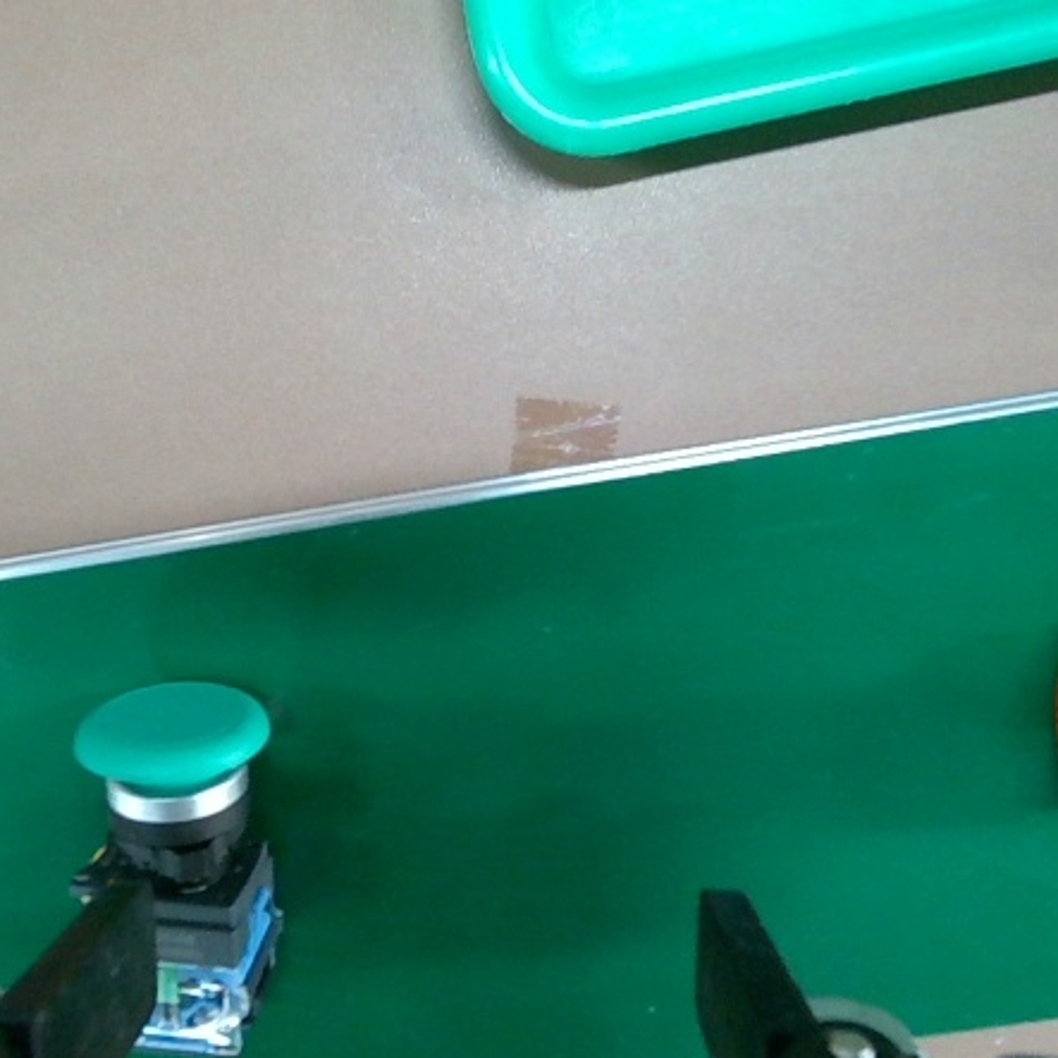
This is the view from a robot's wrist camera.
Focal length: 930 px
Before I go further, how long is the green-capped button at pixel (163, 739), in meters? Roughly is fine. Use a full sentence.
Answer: A ruler laid along the green-capped button at pixel (163, 739) would read about 0.04 meters.
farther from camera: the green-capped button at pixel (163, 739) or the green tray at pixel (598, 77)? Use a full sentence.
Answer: Between the green-capped button at pixel (163, 739) and the green tray at pixel (598, 77), the object deeper in the scene is the green tray.
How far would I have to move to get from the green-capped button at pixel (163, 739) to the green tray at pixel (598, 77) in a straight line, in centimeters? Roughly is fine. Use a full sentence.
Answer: Going straight from the green-capped button at pixel (163, 739) to the green tray at pixel (598, 77) covers 20 centimeters.
